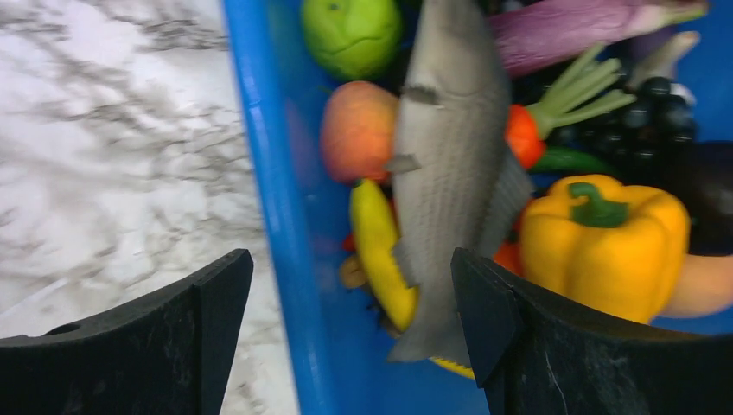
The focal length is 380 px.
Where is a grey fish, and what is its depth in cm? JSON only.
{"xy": [462, 183], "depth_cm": 19.4}
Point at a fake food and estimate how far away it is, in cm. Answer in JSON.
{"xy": [604, 233], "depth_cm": 17.1}
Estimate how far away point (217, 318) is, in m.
0.11
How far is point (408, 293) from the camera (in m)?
0.21
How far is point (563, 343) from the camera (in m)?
0.07
